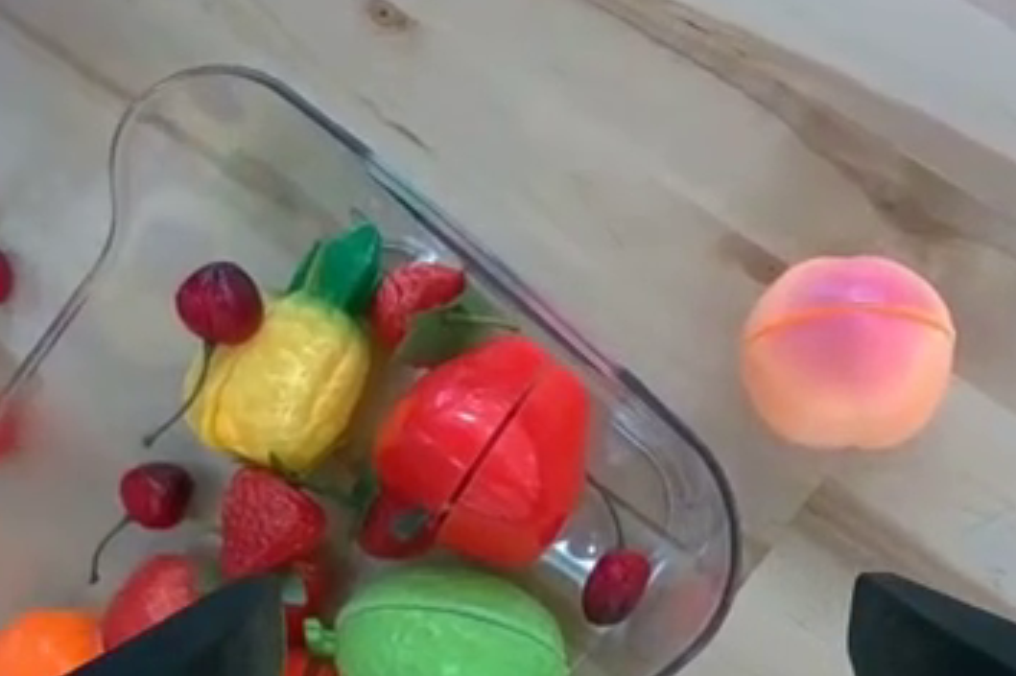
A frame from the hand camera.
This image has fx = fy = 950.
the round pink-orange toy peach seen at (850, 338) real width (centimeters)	5.1
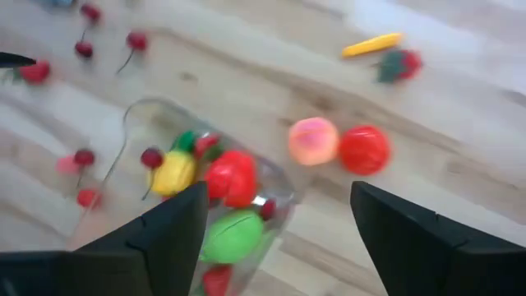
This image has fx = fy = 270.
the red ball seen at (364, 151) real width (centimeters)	5.1
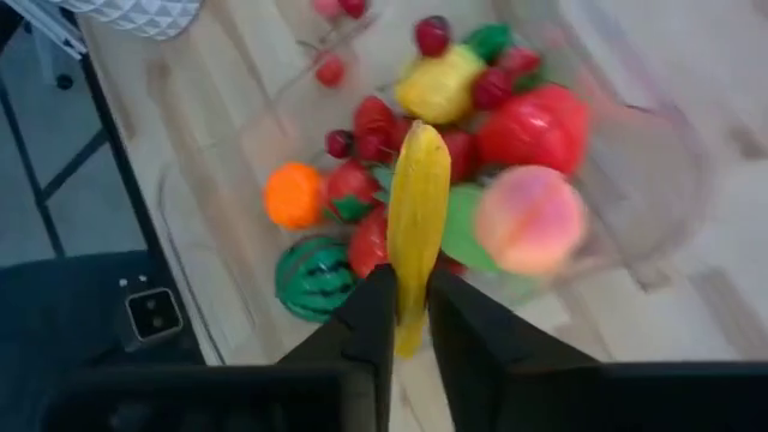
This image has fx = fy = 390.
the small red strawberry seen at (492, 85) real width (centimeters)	2.2
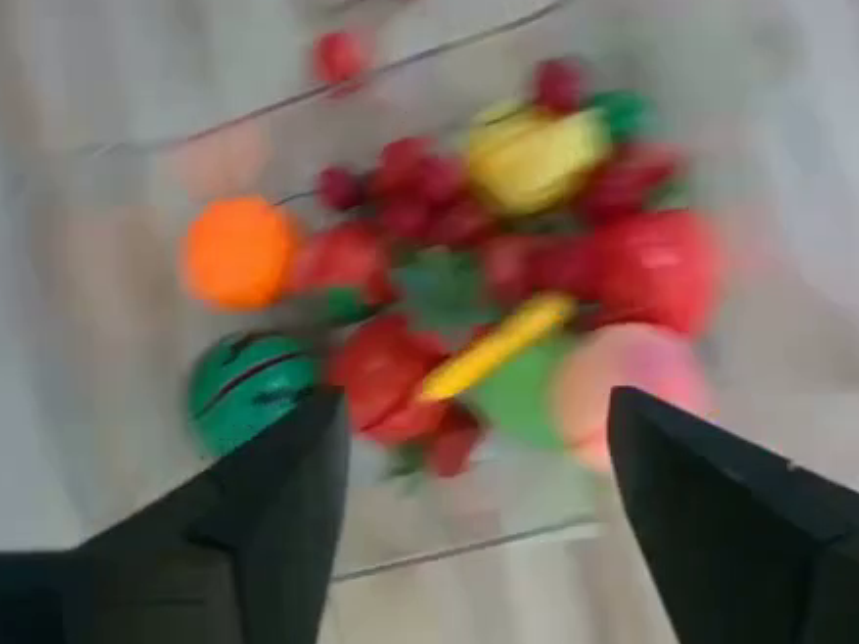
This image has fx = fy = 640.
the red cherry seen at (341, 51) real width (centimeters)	2.5
